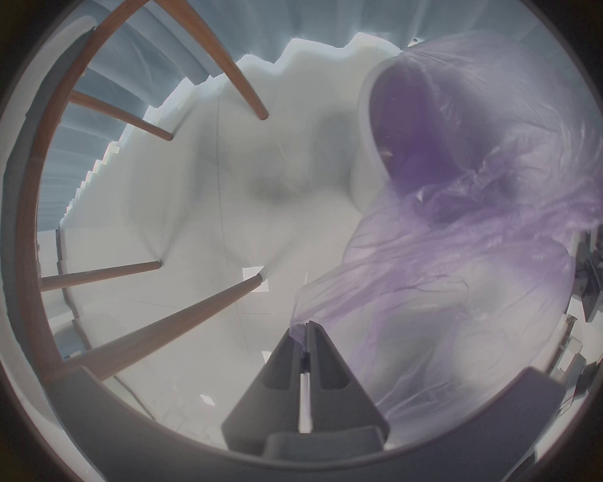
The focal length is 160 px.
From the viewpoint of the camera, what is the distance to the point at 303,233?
1.228 ft

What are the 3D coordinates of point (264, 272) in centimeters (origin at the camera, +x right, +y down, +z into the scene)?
(-9.3, 7.7, 39.5)

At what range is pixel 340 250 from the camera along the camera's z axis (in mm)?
363

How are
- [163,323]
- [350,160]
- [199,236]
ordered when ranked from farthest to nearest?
1. [199,236]
2. [350,160]
3. [163,323]

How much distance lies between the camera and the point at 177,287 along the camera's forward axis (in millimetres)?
445

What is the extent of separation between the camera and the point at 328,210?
0.363 m

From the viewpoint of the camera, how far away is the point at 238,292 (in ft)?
0.929

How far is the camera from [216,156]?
38.4 centimetres

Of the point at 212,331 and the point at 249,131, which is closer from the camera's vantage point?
the point at 249,131

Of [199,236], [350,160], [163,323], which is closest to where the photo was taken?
[163,323]

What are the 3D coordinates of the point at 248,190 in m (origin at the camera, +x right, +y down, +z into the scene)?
(-0.131, -0.127, 0.382)

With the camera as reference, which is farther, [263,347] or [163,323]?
[263,347]

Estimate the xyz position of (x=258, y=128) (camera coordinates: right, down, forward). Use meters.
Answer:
(-0.113, -0.294, 0.363)

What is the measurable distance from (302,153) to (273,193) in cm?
11.7

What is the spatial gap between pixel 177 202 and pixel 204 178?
126mm

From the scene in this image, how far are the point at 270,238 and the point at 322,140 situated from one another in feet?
0.867

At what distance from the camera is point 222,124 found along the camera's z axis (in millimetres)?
373

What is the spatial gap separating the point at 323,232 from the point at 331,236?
0.068ft

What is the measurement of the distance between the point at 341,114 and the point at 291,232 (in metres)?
0.319

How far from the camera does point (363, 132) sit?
114mm

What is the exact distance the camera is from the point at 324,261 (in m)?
0.370

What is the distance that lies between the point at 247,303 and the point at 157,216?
0.421 m
